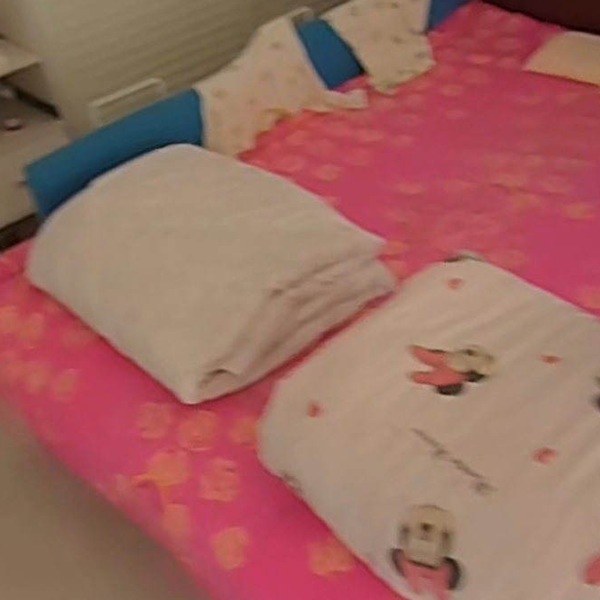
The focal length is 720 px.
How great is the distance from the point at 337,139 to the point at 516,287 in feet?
4.058

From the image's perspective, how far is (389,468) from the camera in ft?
3.171

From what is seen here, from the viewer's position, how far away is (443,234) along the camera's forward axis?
1.823 m

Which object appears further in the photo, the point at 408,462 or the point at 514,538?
the point at 408,462

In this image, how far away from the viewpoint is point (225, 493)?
4.135ft

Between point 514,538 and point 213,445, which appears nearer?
point 514,538

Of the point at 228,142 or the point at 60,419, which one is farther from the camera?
the point at 228,142

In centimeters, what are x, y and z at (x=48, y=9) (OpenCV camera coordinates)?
(-78.9, -90.3, 244.6)

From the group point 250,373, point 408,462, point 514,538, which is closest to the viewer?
point 514,538

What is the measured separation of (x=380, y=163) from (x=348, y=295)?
0.734 meters

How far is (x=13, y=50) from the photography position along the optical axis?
2464mm

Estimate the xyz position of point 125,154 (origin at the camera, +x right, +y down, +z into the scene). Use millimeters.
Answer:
(-452, -369, 1967)

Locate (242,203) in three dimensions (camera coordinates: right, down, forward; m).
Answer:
(-0.116, -0.195, 1.547)

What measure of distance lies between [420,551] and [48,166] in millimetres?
1361

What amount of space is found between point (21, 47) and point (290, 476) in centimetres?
196.1

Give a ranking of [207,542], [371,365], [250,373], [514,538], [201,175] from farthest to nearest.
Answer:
[201,175], [250,373], [207,542], [371,365], [514,538]

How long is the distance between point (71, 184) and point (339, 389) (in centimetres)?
111.1

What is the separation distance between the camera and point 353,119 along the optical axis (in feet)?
7.707

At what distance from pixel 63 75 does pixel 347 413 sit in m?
1.950

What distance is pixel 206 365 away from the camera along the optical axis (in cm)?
138.2

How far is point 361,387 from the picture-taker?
3.314 feet

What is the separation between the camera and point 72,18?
8.222 feet

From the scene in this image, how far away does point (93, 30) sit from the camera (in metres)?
2.573
